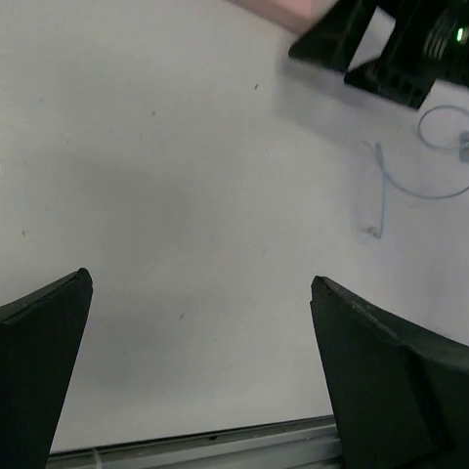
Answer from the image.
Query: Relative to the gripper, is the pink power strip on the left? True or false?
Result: False.
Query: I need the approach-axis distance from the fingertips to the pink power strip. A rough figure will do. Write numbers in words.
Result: Thirty-three centimetres.
